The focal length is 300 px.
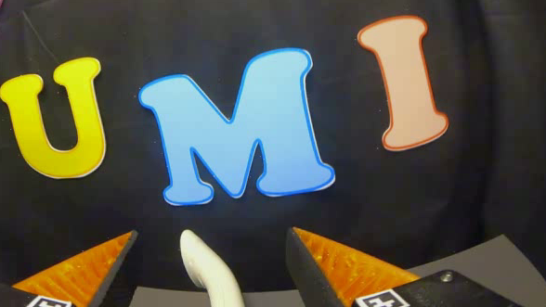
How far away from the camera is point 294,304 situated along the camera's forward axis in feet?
1.047

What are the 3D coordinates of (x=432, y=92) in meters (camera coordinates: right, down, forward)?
(0.333, -0.125, 0.556)

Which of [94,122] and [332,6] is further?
[94,122]

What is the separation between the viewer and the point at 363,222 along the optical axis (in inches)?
24.58

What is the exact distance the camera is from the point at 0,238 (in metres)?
0.556

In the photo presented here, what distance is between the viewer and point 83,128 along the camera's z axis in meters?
0.575

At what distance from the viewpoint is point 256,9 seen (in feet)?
1.709

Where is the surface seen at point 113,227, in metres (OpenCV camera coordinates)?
(-0.355, 0.214, 0.623)

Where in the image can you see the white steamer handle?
[216, 304]

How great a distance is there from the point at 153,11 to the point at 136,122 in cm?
27.4

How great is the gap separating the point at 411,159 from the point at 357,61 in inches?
10.09

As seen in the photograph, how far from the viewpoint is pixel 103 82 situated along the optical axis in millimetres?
558

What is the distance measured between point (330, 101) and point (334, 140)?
8.6 cm

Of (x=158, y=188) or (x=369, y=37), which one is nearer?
(x=369, y=37)

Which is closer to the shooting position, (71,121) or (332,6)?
(332,6)

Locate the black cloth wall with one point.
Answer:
(538, 64)

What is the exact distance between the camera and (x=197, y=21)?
52.9 cm

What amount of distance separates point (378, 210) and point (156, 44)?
0.610 meters

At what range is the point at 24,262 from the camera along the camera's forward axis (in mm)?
584
